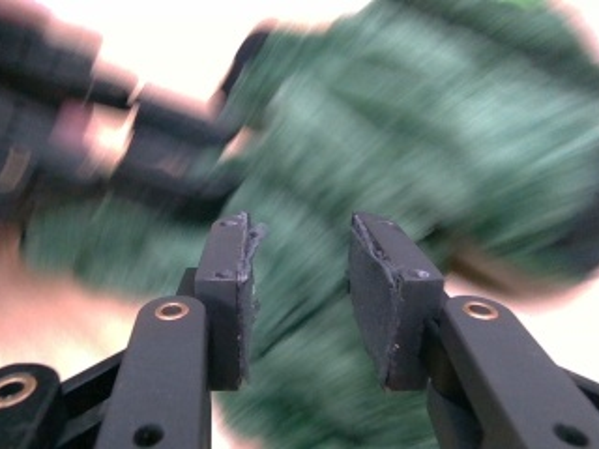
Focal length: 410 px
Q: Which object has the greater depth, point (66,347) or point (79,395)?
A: Point (66,347)
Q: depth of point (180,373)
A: 5.4 cm
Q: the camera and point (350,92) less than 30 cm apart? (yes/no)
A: Yes
